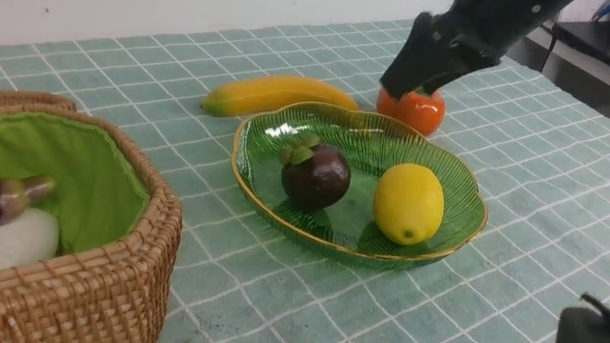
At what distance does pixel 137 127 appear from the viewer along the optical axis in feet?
2.24

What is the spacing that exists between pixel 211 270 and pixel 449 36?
26.7cm

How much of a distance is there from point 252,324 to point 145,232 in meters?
0.15

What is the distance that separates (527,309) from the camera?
0.57 metres

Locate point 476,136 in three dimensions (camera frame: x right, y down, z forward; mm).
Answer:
(220, -45, 848)

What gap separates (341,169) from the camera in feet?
1.98

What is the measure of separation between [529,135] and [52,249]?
65.2 centimetres

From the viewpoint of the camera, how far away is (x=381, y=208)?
59.4cm

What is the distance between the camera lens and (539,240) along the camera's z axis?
26.36 inches

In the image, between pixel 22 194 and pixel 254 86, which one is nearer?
pixel 22 194

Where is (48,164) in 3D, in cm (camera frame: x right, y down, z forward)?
(-16.7, -0.4, 44.9)

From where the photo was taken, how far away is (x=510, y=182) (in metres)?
0.76

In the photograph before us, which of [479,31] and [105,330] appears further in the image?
[479,31]

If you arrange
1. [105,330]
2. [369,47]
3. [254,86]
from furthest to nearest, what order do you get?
[369,47] > [254,86] > [105,330]

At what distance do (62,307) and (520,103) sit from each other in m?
0.80

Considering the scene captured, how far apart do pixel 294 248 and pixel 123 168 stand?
0.639 feet

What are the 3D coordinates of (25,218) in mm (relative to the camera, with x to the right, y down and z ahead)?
(-175, 30, 433)

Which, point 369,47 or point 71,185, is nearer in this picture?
point 71,185

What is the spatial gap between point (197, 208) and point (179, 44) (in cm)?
34.6

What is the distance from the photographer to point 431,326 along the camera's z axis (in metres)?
0.53

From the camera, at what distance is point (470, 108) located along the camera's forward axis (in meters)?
0.93

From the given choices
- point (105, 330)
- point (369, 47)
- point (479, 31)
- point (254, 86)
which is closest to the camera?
point (105, 330)

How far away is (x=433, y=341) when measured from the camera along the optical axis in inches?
20.30
